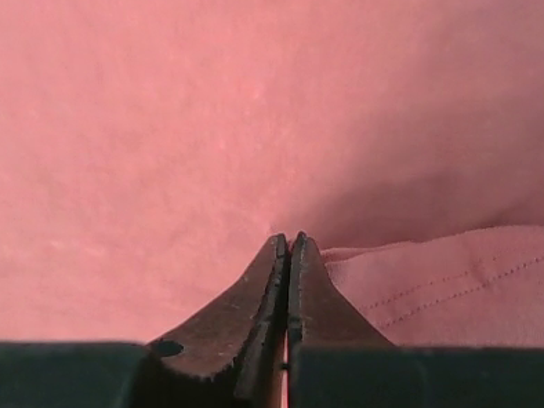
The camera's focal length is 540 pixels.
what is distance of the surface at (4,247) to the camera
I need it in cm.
Approximately 20.7cm.
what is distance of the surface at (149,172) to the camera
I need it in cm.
Approximately 19.3cm.
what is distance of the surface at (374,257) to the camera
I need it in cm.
Approximately 18.4cm.
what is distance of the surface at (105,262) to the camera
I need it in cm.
Approximately 20.3cm.
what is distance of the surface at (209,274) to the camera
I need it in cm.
Approximately 19.9cm.
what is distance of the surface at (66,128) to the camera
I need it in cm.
Approximately 19.3cm.
